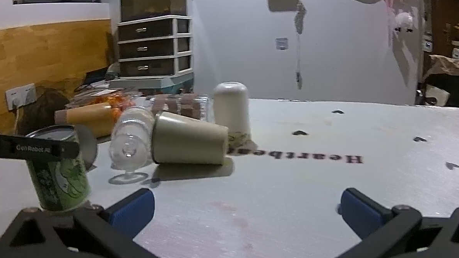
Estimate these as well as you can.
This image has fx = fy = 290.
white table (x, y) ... (x=283, y=199)
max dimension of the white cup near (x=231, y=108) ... 4.4 inches
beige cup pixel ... (x=188, y=139)
